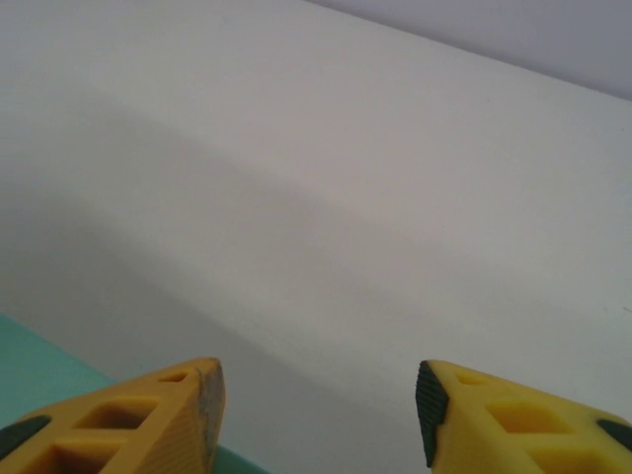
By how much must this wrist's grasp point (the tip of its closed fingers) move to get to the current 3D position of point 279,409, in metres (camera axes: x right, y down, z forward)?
(-0.021, 0.053, 0.104)

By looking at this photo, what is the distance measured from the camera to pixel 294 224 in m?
0.282

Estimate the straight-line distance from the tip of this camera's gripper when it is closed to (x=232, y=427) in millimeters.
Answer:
122

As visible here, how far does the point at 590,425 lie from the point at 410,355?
0.538 ft

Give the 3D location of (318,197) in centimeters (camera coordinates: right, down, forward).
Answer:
(0.0, -3.0, 30.2)

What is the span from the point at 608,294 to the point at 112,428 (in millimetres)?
301

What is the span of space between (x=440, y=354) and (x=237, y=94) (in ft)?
1.029

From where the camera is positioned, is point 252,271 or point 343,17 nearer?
point 252,271

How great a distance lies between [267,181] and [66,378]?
18.6 cm

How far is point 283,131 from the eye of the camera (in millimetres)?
356

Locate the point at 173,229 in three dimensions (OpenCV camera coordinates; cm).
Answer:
(-10.2, -0.5, 27.2)

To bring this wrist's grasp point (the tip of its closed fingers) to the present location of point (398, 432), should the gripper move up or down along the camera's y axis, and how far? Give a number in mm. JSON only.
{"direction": "down", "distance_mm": 64}

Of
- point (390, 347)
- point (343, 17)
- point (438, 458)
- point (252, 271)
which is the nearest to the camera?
point (438, 458)

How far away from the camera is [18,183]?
0.292m

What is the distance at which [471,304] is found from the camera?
0.247 m

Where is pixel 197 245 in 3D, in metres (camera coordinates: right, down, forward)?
(-0.083, 0.006, 0.264)

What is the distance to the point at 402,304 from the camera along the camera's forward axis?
244mm

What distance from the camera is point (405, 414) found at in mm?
200

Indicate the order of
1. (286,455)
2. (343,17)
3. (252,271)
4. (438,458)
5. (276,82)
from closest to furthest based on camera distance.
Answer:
1. (438,458)
2. (286,455)
3. (252,271)
4. (276,82)
5. (343,17)

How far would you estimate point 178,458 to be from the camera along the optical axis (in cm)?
6.9

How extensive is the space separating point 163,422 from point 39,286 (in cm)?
22.4

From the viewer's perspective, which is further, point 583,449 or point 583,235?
point 583,235

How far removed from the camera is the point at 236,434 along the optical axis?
18.8 centimetres

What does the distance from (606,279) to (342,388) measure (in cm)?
20.5

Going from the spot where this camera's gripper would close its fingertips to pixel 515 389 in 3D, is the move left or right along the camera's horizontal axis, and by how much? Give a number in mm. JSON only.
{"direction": "right", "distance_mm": 37}

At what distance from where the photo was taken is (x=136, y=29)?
1.573ft

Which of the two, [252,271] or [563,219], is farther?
[563,219]
